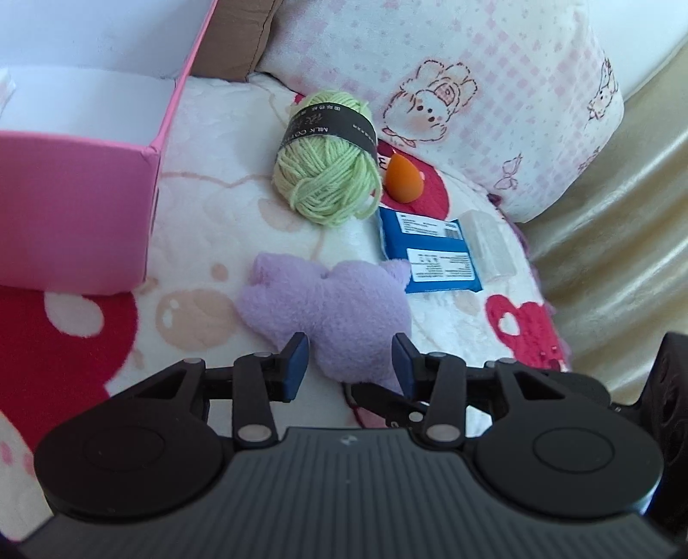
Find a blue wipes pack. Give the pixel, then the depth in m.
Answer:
(430,254), 0.285 m

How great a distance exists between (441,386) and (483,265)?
29.9 centimetres

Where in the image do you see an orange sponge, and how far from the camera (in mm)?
[402, 184], 318 mm

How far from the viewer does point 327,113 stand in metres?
0.215

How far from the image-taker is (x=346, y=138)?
206 millimetres

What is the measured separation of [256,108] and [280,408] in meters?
0.253

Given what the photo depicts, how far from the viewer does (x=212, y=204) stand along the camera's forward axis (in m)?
0.197

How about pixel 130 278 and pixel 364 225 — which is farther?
pixel 364 225

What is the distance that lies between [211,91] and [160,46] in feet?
0.237

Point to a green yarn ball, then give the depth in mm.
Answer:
(328, 176), 204 mm

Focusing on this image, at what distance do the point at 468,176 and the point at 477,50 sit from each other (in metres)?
0.203

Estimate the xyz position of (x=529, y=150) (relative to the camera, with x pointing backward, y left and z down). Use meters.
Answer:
(-0.438, -0.299, -0.187)

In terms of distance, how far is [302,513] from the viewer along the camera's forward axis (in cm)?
4.0

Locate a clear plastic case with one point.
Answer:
[490, 247]

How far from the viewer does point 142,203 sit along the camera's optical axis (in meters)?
0.081

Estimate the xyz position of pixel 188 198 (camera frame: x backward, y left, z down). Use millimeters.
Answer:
(-189, 103, -43)

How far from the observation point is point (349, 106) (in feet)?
0.744

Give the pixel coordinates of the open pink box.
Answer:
(72, 201)

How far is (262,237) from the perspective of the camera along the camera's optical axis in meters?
0.209

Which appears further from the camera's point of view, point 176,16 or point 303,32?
point 303,32

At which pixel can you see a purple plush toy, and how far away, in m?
(331,305), 0.162 m

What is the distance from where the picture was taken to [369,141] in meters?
0.223

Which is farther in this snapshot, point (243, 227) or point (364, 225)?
point (364, 225)
